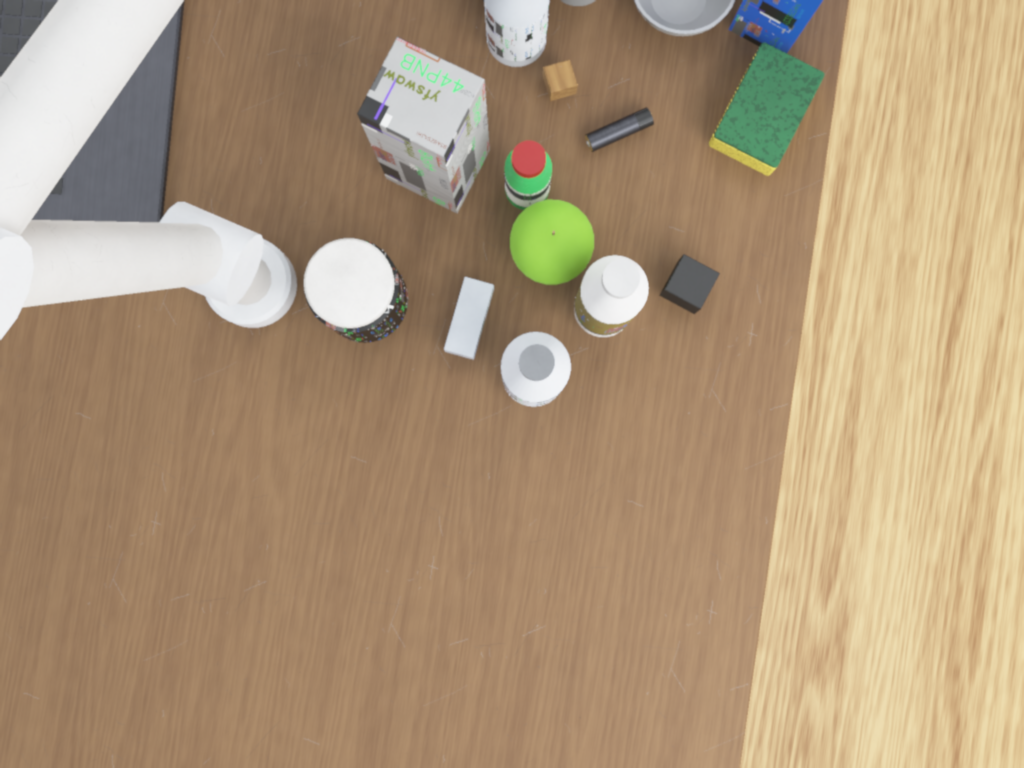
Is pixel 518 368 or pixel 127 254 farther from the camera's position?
pixel 518 368

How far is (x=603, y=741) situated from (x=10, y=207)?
0.72 metres

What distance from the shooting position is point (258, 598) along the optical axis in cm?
102.1

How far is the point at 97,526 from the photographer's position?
3.363 ft

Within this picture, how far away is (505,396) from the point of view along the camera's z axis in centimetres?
103.3

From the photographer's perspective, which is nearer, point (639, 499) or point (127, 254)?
point (127, 254)

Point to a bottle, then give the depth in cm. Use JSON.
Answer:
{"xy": [527, 174], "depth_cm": 93.6}

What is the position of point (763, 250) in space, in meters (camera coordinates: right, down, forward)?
(0.242, -0.129, 1.042)

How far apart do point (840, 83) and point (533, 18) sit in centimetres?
124.7

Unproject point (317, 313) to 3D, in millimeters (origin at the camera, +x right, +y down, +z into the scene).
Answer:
(-167, -60, 928)

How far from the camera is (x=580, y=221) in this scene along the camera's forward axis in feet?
3.22

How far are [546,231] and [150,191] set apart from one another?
38.5 cm

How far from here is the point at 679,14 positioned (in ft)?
3.46

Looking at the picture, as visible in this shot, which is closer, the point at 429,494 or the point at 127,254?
the point at 127,254

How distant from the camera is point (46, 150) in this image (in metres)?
0.53

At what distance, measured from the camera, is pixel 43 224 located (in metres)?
0.60

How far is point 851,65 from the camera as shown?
2.02 meters

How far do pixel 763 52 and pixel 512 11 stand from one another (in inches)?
9.93
